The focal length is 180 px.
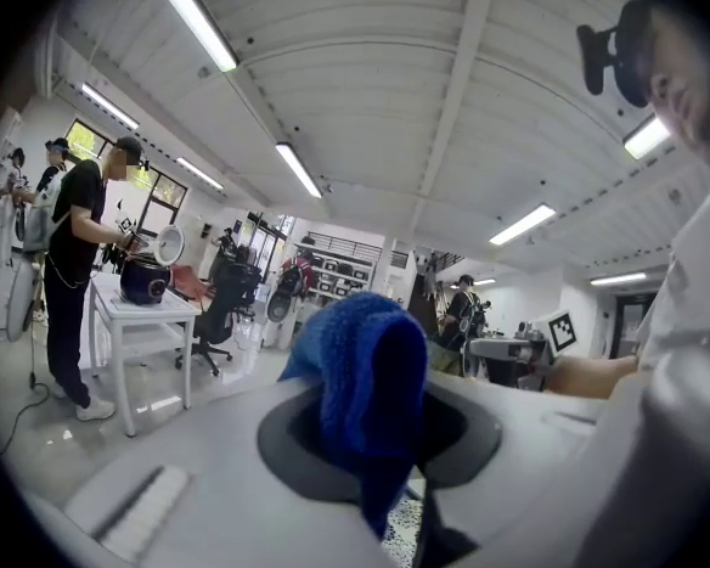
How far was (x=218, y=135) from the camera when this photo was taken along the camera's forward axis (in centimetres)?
203.5

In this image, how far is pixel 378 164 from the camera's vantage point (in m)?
2.192

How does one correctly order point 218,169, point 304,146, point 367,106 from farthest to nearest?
point 218,169 → point 304,146 → point 367,106

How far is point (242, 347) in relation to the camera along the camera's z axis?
93.35 inches

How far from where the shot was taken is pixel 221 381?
149.5 cm

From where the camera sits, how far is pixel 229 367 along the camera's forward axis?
1763 mm

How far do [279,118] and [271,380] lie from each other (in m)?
3.084

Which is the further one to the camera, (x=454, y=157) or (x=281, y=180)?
(x=281, y=180)

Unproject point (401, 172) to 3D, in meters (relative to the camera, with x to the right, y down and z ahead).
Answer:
(0.624, -1.527, 2.200)

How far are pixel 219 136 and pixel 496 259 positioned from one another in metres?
5.805

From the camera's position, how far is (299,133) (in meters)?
1.887

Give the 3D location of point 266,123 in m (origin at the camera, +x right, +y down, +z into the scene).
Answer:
(-1.038, -1.816, 1.572)

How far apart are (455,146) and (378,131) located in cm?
83.9

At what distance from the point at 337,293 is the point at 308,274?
3.831 feet

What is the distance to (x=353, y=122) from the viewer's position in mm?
1574

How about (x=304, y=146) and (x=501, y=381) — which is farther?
(x=304, y=146)

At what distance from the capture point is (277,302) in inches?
102.15

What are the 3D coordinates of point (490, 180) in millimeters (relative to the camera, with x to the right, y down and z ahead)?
(1633, -1254, 1700)

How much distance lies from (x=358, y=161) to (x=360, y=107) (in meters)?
0.864

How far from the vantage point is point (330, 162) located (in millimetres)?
2395

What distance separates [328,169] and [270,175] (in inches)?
55.49

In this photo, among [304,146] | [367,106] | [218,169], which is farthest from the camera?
[218,169]
